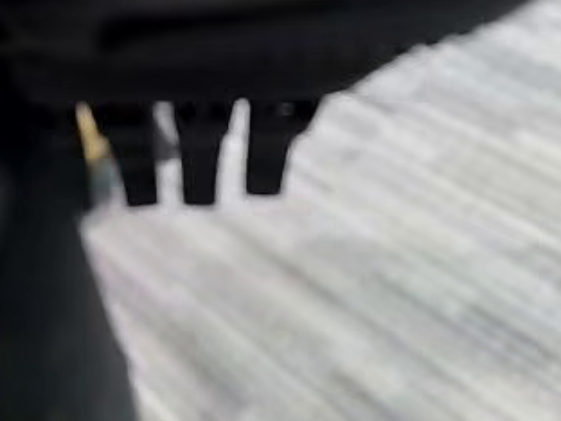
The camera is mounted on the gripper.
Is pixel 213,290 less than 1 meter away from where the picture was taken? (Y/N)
Y
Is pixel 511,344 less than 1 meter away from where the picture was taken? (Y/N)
Y
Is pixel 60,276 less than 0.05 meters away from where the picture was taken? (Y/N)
N
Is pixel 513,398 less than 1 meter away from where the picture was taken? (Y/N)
Y
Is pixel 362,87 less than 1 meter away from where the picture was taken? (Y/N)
Y
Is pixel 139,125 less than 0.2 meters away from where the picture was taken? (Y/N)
Y
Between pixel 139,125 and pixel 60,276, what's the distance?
0.035 meters
